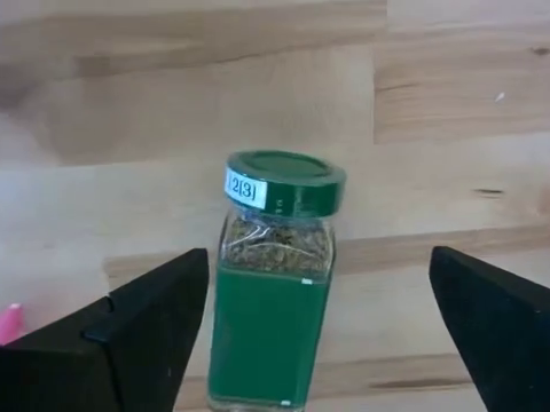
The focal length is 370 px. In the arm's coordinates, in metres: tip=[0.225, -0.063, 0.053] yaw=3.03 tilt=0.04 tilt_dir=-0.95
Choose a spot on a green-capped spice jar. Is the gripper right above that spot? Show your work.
Green-capped spice jar: pixel (273, 292)
Where the gripper would land: (324, 234)
Offset right in the image ≈ -0.018 m
Offset up in the image ≈ -0.021 m
Image right, in the arm's axes = (cos(yaw), sin(yaw)) = (cos(3.03), sin(3.03)) = (-0.994, 0.111)
Image up, in the arm's axes = (-sin(yaw), cos(yaw)) = (-0.111, -0.994)
Move = offset right × image right + offset up × image up = -0.018 × (-0.994, 0.111) + (-0.021) × (-0.111, -0.994) = (0.020, 0.019) m
Target = tip + move = (0.225, -0.063) + (0.020, 0.019) = (0.245, -0.044) m
Distance to move = √(0.020² + 0.019²) = 0.028 m
Lined up (within 0.02 m)? 0.028 ≥ 0.02, so no
